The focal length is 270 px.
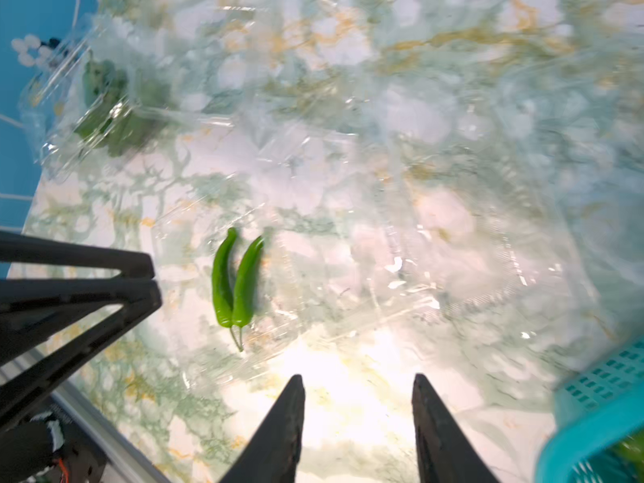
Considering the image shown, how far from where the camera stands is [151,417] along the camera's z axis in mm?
354

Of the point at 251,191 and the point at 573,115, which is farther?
the point at 251,191

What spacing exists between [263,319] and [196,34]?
35.4 centimetres

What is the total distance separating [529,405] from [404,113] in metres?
0.260

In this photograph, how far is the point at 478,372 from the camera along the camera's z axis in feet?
0.710

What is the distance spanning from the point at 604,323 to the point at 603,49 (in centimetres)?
20.9

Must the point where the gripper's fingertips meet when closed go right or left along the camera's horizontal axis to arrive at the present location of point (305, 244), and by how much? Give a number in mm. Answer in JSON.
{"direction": "left", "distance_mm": 26}

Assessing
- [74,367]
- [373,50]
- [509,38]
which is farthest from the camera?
[373,50]

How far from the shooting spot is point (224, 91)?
0.342 meters

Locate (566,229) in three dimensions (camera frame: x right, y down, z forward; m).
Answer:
(0.198, -0.009, 0.200)

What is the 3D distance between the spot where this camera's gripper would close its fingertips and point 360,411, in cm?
18.6

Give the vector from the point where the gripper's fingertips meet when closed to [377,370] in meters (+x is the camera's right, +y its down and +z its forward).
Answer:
(0.042, 0.062, 0.152)

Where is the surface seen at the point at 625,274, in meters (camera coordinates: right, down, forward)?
(0.232, 0.024, 0.184)

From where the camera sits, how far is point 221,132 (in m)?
0.339

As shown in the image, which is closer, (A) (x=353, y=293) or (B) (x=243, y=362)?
(A) (x=353, y=293)

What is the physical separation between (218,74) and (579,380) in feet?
1.515

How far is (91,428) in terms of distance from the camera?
39.8 cm

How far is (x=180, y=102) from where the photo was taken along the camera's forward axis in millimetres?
368

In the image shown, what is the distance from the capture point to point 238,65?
0.338m

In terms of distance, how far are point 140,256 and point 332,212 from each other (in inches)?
6.46

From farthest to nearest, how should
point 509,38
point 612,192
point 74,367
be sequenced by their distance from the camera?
point 509,38, point 612,192, point 74,367

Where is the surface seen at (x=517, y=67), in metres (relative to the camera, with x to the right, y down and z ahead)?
(0.175, -0.145, 0.222)

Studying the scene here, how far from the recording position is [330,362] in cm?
26.5

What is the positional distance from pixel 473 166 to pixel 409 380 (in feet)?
0.616

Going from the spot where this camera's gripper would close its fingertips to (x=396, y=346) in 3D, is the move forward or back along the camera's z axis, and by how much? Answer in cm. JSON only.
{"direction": "forward", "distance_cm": 14.7}

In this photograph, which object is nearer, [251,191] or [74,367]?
[74,367]

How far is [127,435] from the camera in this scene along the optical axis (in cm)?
37.2
